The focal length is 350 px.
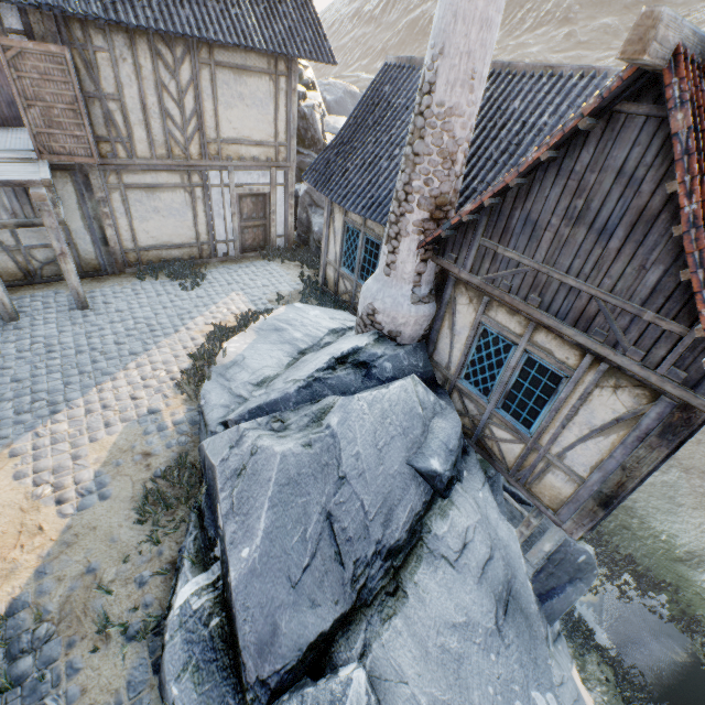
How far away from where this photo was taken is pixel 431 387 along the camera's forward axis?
7090 millimetres

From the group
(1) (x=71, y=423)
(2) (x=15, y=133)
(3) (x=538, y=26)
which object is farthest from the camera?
(3) (x=538, y=26)

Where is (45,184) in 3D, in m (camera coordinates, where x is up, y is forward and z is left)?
(3.47, 7.29, 6.34)

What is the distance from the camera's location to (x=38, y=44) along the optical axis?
23.7 feet

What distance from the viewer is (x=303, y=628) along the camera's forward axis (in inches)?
153

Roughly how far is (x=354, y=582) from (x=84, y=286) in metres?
10.4

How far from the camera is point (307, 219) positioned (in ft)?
45.5

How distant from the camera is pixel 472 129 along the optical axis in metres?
5.33

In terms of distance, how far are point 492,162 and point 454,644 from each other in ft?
24.8

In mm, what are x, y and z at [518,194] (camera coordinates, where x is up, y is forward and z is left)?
(2141, 4773, -2245)

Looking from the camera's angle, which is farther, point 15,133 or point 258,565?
point 15,133

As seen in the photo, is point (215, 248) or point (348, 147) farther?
point (215, 248)

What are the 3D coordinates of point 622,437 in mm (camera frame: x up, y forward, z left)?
(-1126, 4648, -3566)

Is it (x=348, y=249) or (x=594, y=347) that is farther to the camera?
(x=348, y=249)

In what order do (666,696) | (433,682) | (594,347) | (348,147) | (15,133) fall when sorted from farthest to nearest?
(666,696), (15,133), (348,147), (594,347), (433,682)

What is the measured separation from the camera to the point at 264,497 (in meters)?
4.20

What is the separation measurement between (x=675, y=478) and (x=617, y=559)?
6.39m

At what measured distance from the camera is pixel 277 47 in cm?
930

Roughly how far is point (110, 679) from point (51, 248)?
32.9 ft

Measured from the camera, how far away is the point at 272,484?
426 centimetres

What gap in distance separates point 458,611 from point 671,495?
20.0 metres

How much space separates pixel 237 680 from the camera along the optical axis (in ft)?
12.2

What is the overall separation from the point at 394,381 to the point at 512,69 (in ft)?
21.8
